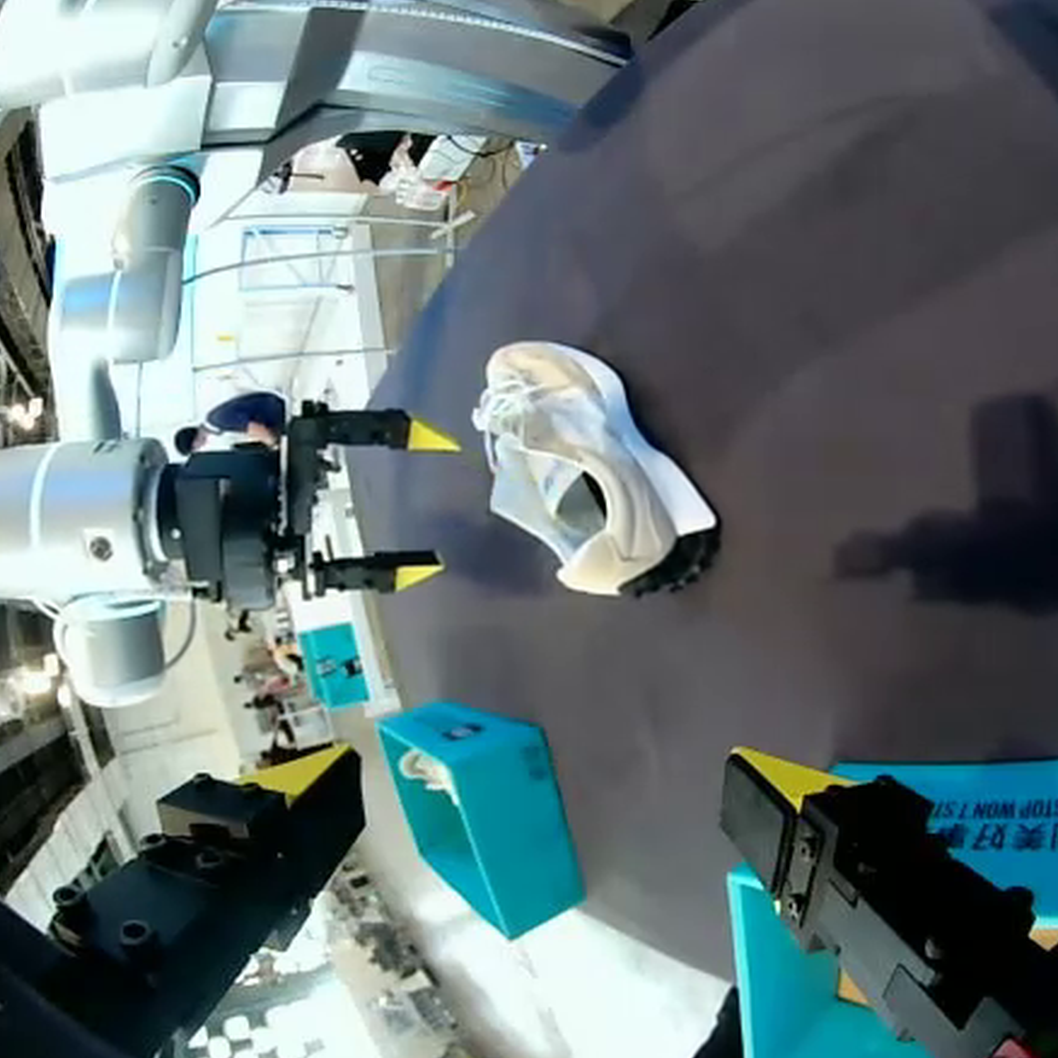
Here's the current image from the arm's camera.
Operator: The white shoe located at [621, 527] width? Tell me briefly.
Robot: roughly 5 inches
